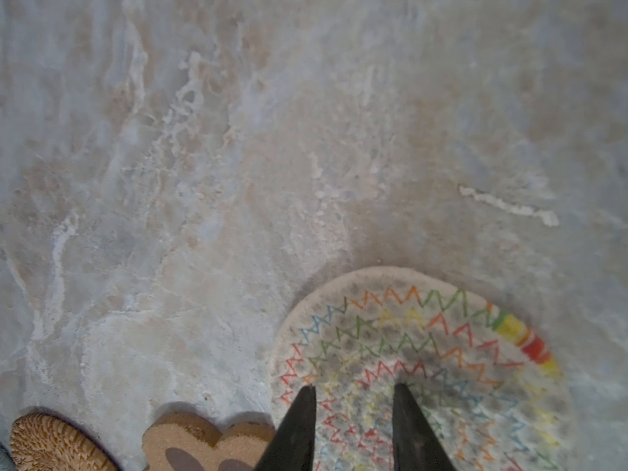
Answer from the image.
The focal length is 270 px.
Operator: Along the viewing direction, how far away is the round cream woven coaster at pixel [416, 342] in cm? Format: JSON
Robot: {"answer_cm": 9.1}
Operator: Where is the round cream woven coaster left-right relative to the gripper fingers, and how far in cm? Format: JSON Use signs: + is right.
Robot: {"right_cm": 2.1}
